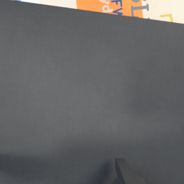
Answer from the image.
(1) Determine whether the spot at pixel (134, 76) is located at a distance greater than 9 inches from the camera. Return a boolean.
Solution: false
(2) Determine whether the spot at pixel (124, 10) is located at a distance greater than 6.9 inches from the camera. Return a boolean.
Solution: false
(3) Determine whether the spot at pixel (155, 72) is located at a distance greater than 3 inches from the camera. Return a boolean.
Solution: true
